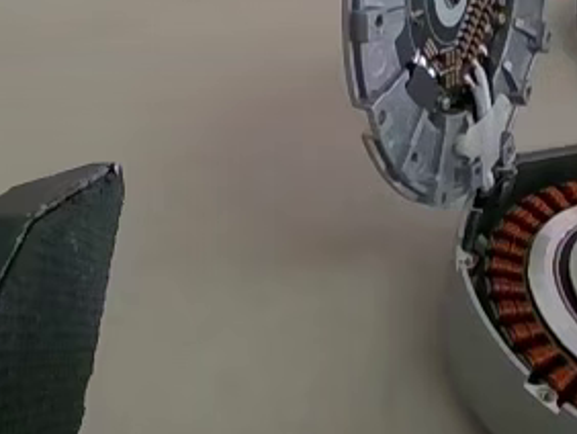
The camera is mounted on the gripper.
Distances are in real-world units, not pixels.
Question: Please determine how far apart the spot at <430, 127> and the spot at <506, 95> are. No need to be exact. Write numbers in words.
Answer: three centimetres

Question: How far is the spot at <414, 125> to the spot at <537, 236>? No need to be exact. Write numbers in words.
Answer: four centimetres

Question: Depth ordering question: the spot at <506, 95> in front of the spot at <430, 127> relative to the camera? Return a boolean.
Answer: false

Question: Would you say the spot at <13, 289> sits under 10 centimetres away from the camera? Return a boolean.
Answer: true

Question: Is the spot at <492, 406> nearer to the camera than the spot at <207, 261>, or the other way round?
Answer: the spot at <492, 406>

